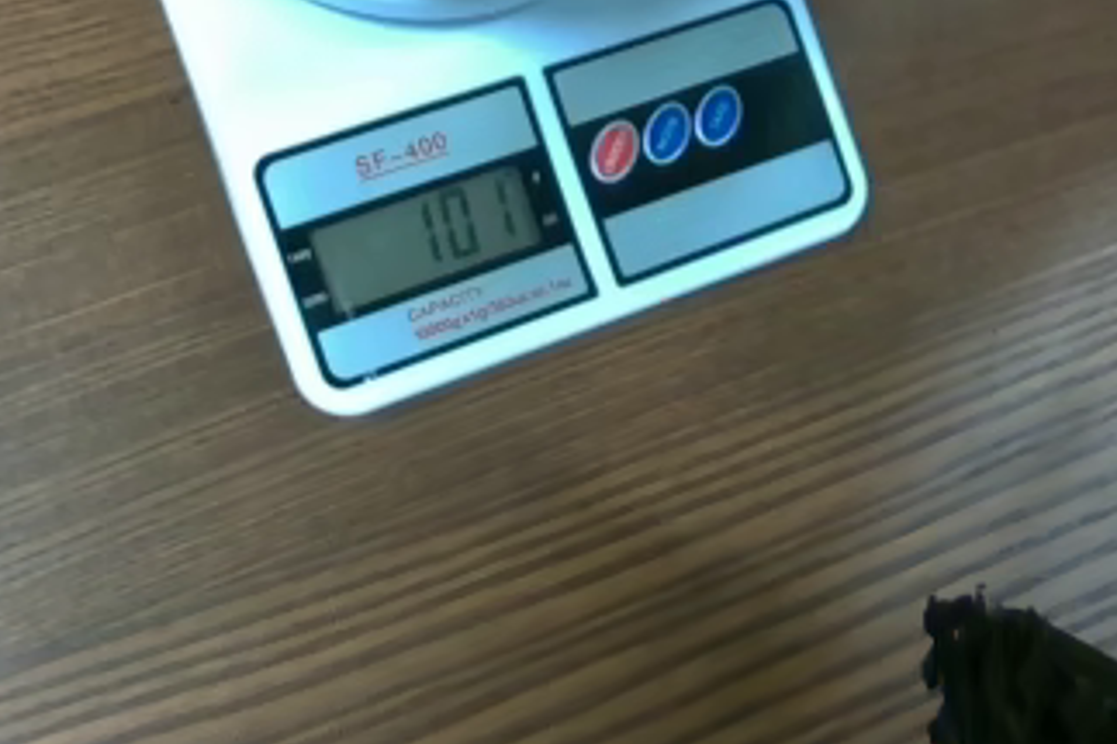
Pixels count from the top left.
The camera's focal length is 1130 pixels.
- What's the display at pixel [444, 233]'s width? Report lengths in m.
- My estimate is 0.021 meters.
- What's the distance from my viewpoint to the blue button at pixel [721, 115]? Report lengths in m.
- Close to 0.277 meters.
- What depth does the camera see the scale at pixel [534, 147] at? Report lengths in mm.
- The depth is 268 millimeters.
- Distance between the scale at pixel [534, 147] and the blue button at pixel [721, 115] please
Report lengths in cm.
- 4.9 centimeters or so.
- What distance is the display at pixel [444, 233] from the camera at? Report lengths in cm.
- I'd estimate 26.2 centimeters.
